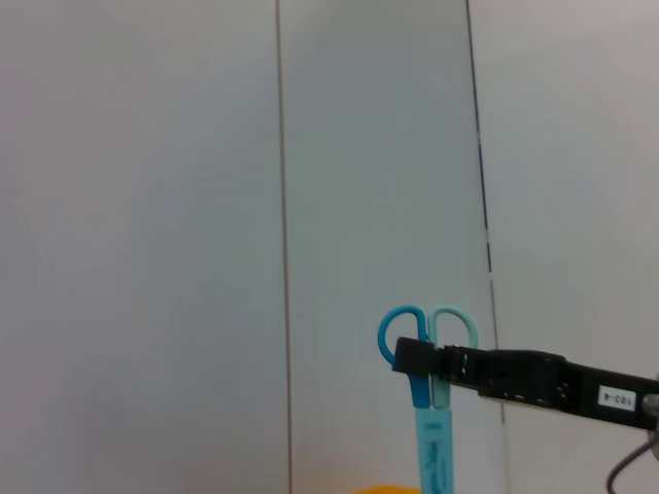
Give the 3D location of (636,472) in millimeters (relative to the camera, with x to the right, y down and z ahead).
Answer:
(369, 263, 742)

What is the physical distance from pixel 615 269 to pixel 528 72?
0.294 m

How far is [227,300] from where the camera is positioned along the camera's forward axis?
52.1cm

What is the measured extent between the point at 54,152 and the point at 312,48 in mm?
316

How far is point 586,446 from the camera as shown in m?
0.780

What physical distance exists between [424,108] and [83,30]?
46.2cm

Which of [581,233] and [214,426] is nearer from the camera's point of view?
[214,426]

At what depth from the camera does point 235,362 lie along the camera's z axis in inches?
20.43

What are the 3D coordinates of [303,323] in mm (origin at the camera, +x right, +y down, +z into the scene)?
(-18, 70, 585)

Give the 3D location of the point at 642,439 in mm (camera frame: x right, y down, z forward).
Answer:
(376, 225, 745)

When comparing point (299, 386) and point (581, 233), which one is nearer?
point (299, 386)

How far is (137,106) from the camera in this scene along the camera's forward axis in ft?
1.580

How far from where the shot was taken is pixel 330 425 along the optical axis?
595 millimetres

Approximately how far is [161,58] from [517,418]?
0.634 meters

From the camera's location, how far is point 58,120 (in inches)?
17.02

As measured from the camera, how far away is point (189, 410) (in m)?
0.481

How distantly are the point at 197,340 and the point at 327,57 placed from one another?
34.4cm

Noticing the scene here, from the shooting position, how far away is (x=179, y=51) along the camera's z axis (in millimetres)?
520

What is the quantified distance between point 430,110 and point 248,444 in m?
0.495

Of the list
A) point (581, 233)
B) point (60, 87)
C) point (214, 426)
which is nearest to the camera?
point (60, 87)

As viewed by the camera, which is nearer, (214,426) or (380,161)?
(214,426)

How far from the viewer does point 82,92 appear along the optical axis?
450 mm

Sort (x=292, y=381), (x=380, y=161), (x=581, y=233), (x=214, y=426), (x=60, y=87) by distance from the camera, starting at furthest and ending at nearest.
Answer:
(x=581, y=233) > (x=380, y=161) > (x=292, y=381) > (x=214, y=426) > (x=60, y=87)
